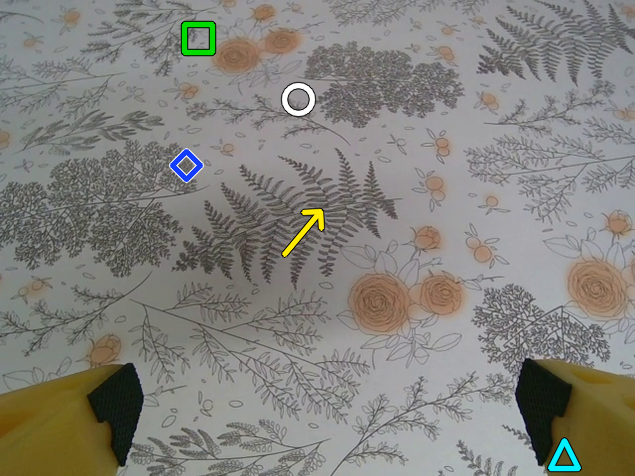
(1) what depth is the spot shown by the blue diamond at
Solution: 288 millimeters
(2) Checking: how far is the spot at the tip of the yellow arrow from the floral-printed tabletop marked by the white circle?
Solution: 102 millimeters
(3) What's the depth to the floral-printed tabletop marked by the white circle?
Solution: 312 millimeters
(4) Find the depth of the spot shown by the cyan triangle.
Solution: 77 millimeters
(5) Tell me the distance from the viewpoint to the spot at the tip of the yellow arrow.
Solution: 275 millimeters
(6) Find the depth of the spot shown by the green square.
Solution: 336 millimeters
